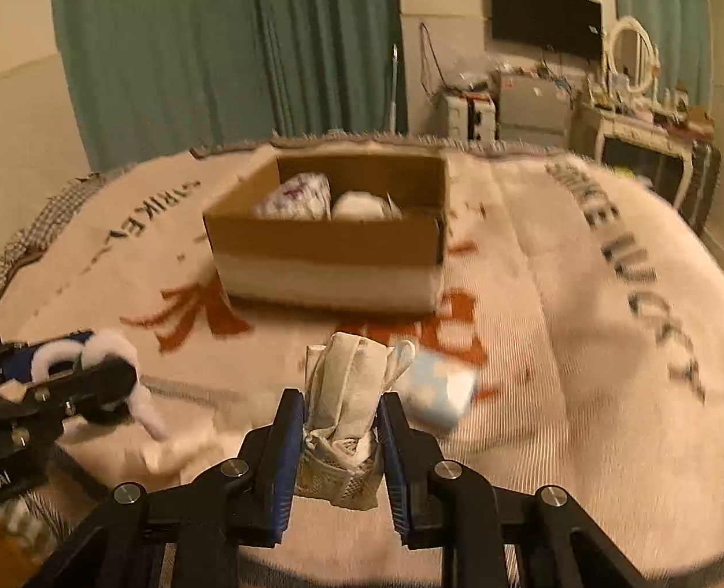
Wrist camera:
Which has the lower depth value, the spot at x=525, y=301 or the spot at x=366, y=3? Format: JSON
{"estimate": "spot at x=525, y=301"}
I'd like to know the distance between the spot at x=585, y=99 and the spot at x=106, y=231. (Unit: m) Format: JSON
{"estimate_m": 2.328}
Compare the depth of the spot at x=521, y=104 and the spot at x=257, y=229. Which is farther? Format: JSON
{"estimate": "spot at x=521, y=104"}
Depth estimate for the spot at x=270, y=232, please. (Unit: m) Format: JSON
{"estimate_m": 0.283}
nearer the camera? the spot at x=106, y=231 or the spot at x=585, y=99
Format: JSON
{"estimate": "spot at x=106, y=231"}
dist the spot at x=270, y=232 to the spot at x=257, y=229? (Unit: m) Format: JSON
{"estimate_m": 0.012}
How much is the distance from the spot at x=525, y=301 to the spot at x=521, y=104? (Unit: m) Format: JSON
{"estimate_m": 1.710}
